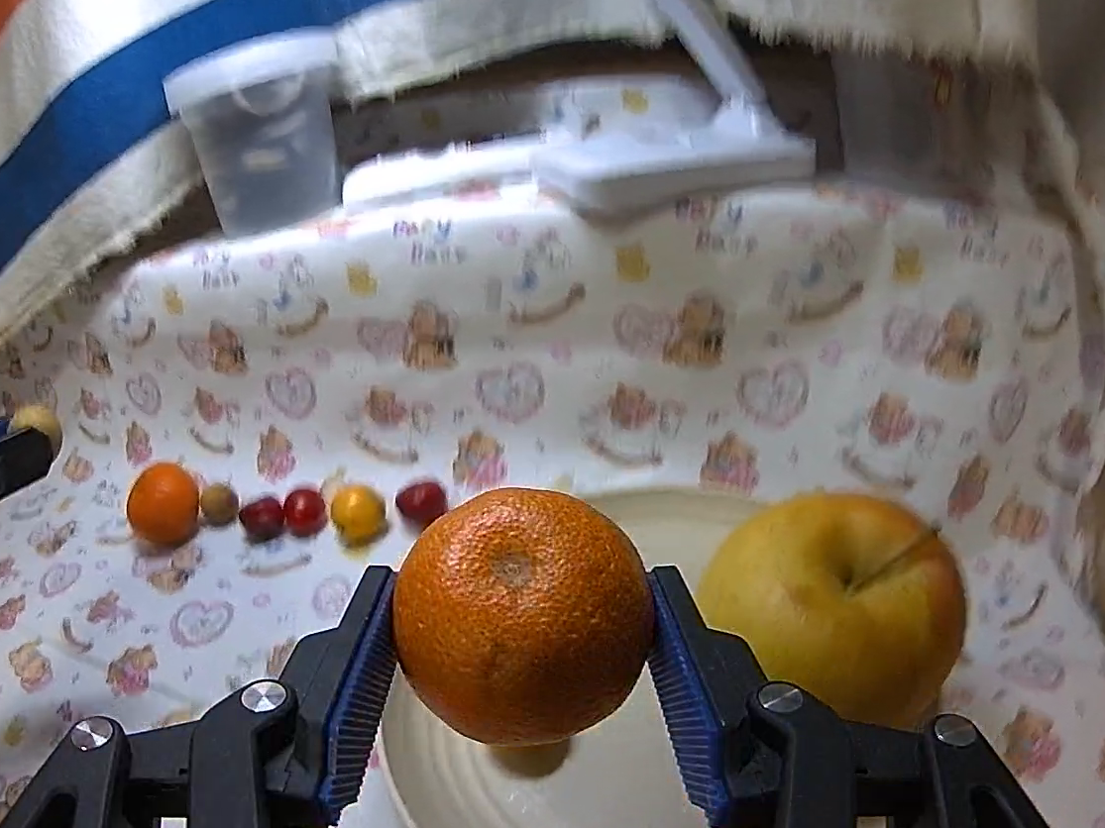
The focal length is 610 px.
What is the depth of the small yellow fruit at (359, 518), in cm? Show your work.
Physical size ≈ 3.2 cm
Edges: (351, 484), (366, 546)
Size in pixels = sqrt((366 - 351)^2 + (546 - 484)^2) = 64 px
Depth = focal length * physical size / size in pixels = 610 * 3.2 / 64 = 30.5 cm
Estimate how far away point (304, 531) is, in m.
0.31
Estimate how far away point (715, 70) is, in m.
0.26
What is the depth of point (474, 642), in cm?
9.3
